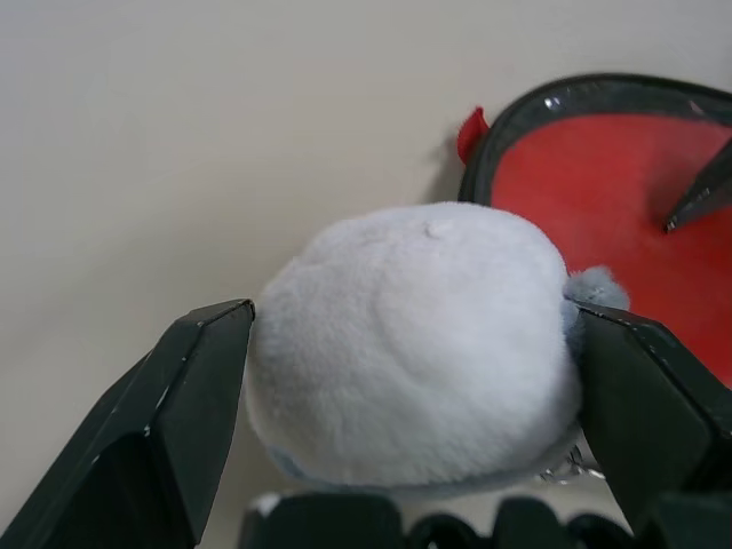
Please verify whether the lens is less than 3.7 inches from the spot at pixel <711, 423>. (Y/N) Y
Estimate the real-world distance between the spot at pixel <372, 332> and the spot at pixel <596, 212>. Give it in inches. around 5.0 inches
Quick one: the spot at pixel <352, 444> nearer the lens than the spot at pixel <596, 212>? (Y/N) Y
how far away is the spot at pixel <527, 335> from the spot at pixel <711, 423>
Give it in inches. around 1.2 inches
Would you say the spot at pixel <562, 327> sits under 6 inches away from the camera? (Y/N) Y
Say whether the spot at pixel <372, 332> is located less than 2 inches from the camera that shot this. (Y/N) N
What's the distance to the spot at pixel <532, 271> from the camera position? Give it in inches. around 3.6 inches
